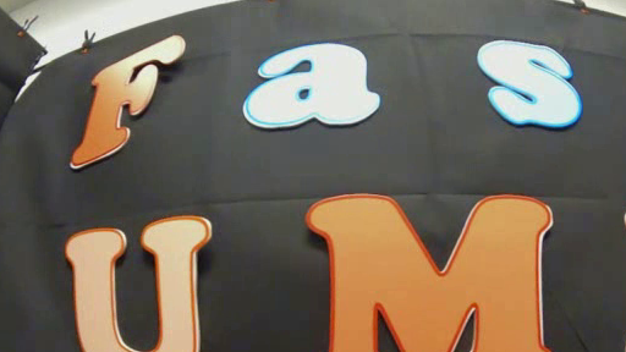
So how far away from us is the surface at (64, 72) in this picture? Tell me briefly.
89.2 cm from the camera.
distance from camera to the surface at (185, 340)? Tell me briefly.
Estimated at 55.1 cm.
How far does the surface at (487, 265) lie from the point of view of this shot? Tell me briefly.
Estimated at 51.6 cm.
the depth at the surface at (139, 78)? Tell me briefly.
It's about 82.2 cm away.
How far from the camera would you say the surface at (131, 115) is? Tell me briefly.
That's 77.7 cm.
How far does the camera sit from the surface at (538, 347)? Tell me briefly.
The depth is 45.3 cm.
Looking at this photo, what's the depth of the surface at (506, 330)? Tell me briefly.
Close to 47.3 cm.
